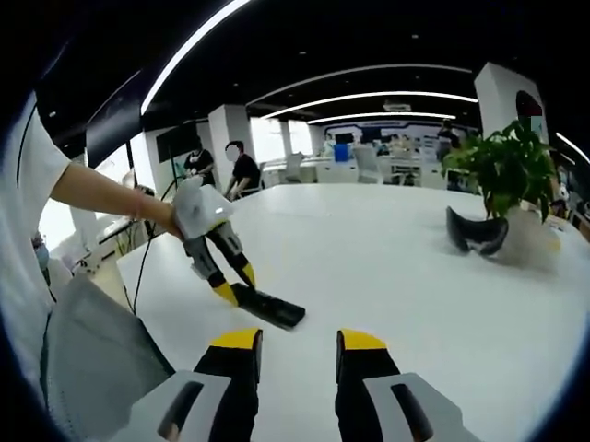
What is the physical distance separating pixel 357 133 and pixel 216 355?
5564 mm

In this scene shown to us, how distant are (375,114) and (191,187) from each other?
5750mm

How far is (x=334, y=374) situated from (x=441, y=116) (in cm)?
577.9

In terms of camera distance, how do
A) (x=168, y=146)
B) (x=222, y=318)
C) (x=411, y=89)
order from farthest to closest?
1. (x=411, y=89)
2. (x=168, y=146)
3. (x=222, y=318)

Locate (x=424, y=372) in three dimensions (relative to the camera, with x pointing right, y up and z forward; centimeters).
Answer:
(14.1, -15.1, 14.0)

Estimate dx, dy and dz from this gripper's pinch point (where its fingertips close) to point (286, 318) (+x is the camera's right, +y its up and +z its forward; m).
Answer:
(-0.025, -0.056, 0.121)

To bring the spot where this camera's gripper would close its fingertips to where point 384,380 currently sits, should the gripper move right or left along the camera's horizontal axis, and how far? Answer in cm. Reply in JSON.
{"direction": "right", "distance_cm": 2.2}

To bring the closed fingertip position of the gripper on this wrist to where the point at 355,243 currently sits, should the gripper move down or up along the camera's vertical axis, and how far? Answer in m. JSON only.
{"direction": "up", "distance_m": 0.039}

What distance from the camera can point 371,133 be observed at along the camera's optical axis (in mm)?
4443

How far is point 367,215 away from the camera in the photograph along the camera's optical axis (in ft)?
1.931

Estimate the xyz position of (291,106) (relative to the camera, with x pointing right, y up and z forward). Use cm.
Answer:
(-12.6, 337.6, 422.3)

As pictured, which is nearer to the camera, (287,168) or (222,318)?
(222,318)

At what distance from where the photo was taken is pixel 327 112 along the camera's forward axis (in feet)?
15.081

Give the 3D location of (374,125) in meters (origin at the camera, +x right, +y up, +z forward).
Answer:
(2.128, 3.024, 4.370)

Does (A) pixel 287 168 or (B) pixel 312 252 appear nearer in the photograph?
(B) pixel 312 252

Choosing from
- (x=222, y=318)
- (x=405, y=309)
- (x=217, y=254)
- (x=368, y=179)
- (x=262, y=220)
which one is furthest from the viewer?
(x=368, y=179)

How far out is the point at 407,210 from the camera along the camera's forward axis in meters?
0.585

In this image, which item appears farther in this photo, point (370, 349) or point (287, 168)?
point (287, 168)

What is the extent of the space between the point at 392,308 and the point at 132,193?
0.430 m

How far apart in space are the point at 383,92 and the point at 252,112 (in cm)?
316.6

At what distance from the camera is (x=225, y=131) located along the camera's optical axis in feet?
11.161

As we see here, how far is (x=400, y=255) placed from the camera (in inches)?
14.20

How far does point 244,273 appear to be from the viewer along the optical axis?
315 millimetres

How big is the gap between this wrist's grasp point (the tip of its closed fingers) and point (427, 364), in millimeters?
166

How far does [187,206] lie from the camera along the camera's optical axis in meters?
0.218

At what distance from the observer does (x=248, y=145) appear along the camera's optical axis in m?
3.836

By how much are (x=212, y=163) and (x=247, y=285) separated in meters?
2.542
